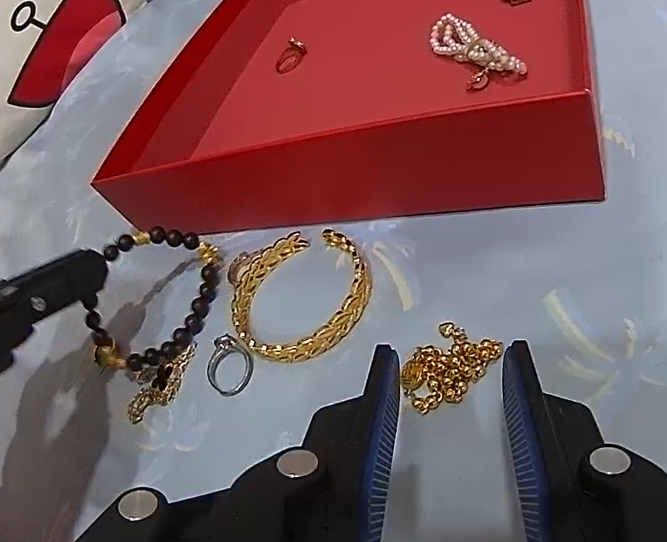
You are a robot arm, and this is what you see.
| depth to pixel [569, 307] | 15.3 centimetres |
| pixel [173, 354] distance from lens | 22.7 centimetres |
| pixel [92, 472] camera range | 21.3 centimetres |
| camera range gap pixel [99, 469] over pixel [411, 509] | 6.9 centimetres |
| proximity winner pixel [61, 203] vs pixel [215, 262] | pixel [215, 262] |
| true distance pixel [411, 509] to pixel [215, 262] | 14.9 centimetres |
